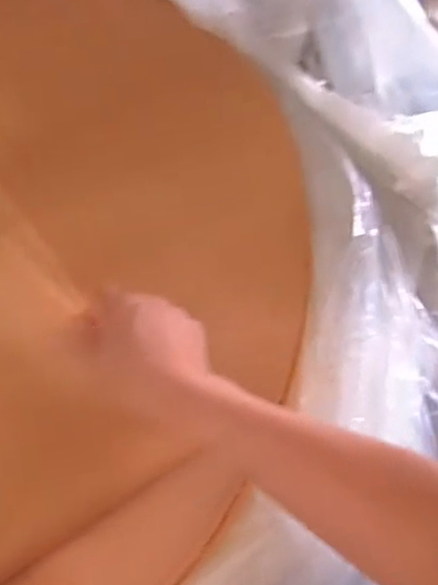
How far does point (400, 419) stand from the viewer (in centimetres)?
50.4

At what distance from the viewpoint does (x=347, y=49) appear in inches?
22.18

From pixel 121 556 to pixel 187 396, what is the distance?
0.128m

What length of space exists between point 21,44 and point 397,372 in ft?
1.597

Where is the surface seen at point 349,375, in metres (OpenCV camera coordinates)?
(0.098, 0.063, 0.505)

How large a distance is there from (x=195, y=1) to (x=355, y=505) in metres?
0.511

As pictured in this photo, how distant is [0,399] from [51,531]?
10.0 centimetres

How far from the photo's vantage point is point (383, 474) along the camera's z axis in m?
0.334

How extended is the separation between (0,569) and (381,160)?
417 mm

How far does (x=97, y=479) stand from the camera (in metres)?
0.443

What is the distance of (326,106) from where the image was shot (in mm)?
585

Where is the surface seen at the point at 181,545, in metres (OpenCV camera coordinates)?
(-0.026, 0.169, 0.436)

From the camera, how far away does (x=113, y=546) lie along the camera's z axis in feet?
1.403

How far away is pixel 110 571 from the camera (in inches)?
16.58

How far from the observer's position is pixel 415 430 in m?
0.508

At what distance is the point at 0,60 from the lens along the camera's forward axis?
0.670 meters

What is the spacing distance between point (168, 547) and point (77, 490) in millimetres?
71

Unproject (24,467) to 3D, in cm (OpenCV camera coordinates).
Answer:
(-13.2, 11.9, 44.2)
